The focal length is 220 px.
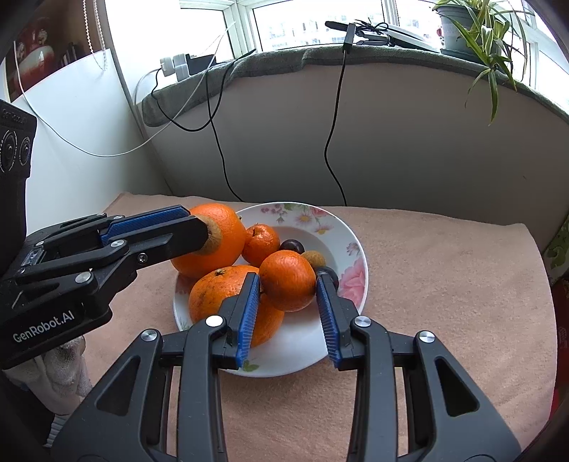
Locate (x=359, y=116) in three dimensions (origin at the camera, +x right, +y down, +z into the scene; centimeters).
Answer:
(11.7, -17.2, 30.2)

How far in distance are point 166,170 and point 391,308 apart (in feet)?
2.01

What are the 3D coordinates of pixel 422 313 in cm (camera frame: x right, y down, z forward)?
(12.0, 7.8, 15.4)

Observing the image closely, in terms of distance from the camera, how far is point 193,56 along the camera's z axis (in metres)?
0.39

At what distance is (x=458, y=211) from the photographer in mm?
349

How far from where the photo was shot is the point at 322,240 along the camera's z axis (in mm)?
210

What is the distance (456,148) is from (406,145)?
0.320 feet

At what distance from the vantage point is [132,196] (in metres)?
0.42

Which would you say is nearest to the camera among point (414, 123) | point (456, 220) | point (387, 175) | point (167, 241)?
point (167, 241)

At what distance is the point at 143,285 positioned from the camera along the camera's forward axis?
0.766 feet

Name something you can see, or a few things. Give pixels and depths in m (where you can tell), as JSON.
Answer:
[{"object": "dark round fruit", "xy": [292, 245]}, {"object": "spotty orange", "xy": [213, 290], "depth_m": 0.137}, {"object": "big orange", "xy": [213, 245], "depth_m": 0.168}, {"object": "little orange", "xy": [261, 245], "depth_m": 0.203}]

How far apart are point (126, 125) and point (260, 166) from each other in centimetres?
39.1

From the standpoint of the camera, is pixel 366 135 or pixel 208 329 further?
pixel 366 135

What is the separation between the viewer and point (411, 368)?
0.193 ft

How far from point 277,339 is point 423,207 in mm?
378

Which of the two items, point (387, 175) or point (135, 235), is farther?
point (387, 175)

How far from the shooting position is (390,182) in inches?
14.40

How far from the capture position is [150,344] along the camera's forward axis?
0.06 metres
